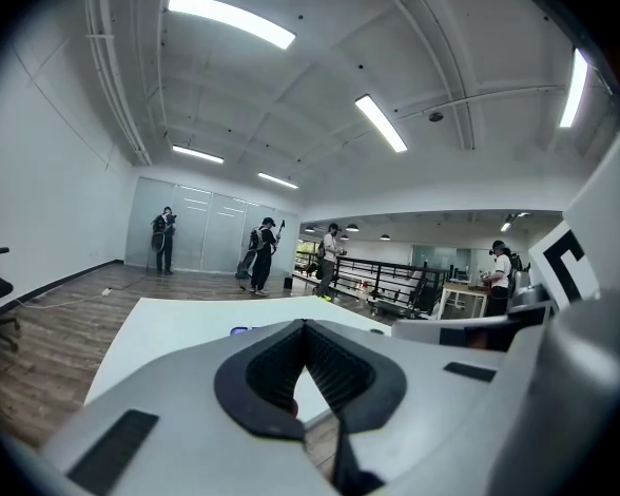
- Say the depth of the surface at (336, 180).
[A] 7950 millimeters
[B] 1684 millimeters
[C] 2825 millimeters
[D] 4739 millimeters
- [D] 4739 millimeters
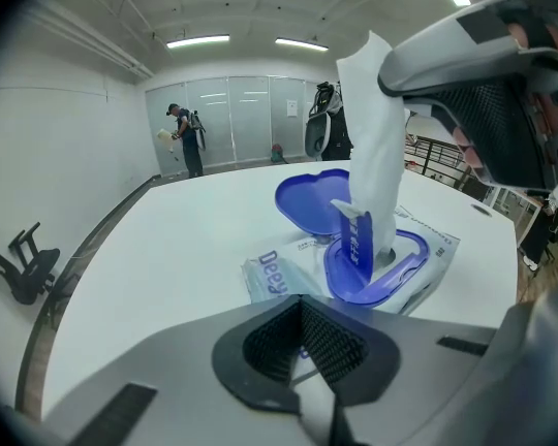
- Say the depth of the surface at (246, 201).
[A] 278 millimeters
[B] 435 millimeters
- [A] 278 millimeters
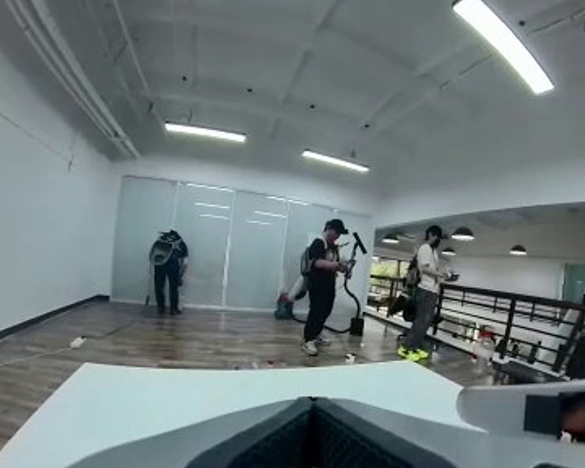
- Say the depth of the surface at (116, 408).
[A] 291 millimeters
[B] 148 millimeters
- [A] 291 millimeters
